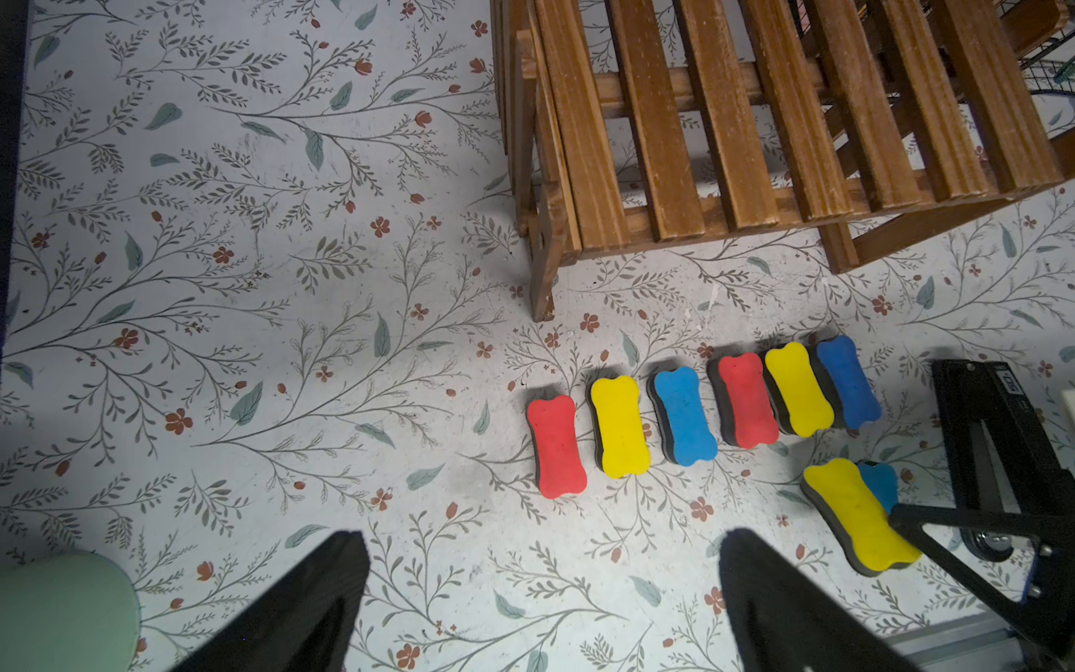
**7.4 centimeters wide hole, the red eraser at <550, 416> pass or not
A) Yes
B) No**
A

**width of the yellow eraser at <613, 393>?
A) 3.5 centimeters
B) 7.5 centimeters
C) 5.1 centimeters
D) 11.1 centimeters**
A

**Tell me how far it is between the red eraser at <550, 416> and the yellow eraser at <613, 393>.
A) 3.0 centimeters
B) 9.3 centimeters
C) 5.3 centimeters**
C

